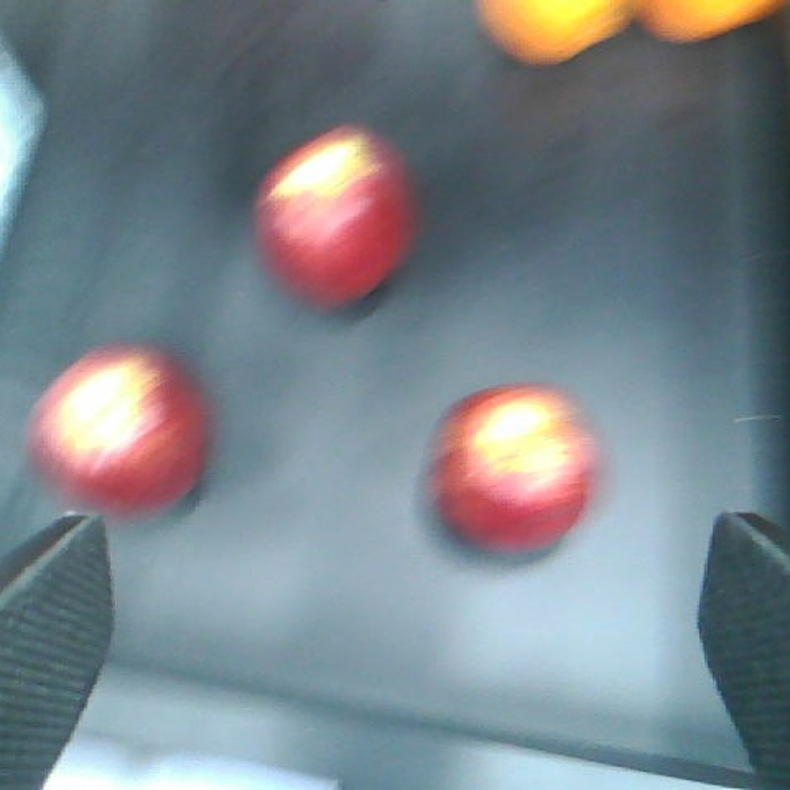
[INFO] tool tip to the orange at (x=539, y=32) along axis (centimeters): 38.2
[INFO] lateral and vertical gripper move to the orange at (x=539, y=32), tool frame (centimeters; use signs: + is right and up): (7.2, 8.1)
